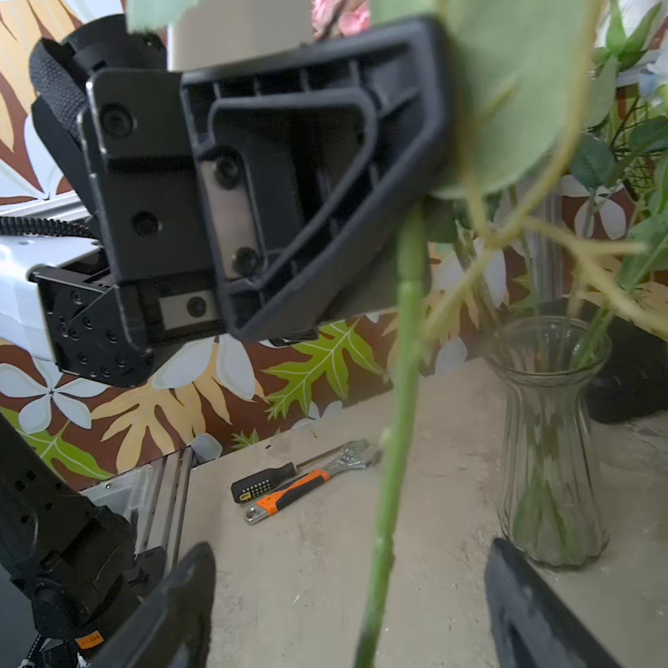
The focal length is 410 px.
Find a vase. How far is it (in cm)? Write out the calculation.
Position in the image: (548, 507)
Edges: (544, 564), (547, 315)
Span in pixels = √((547 − 544)² + (564 − 315)²) = 249 px
Physical span ≈ 22.8 cm
Depth = focal length × physical span / span in pixels = 410 × 22.8 / 249 = 37.5 cm
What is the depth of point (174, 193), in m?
0.113
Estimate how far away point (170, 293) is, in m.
0.119
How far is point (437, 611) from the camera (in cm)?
38.8
